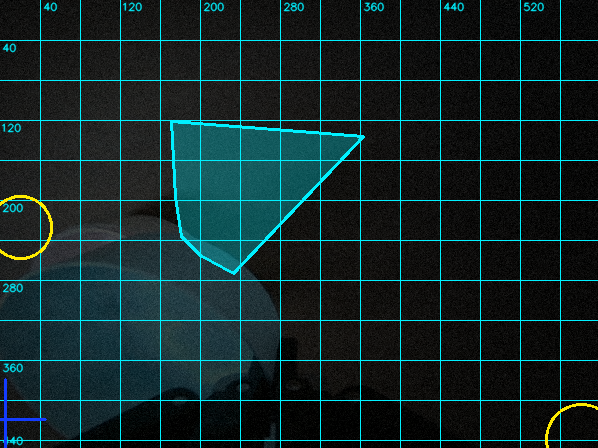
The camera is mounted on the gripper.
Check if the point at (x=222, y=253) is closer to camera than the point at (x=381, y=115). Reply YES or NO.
YES

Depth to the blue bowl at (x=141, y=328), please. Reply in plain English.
18.4 centimeters.

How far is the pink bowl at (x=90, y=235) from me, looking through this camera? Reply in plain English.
19.4 centimeters, roughly.

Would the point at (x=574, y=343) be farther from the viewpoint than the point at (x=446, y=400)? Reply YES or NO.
NO

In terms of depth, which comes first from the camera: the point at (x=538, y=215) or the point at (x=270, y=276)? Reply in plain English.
Pretty sure it's the point at (x=538, y=215).

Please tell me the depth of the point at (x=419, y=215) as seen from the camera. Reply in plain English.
It's 22.8 centimeters away.

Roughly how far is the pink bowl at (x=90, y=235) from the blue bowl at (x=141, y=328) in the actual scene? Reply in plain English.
About 5.8 centimeters.

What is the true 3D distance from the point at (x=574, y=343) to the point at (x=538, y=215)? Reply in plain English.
My estimate is 10.0 centimeters.

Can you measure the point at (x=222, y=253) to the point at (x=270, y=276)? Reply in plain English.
It's about 12.0 centimeters.

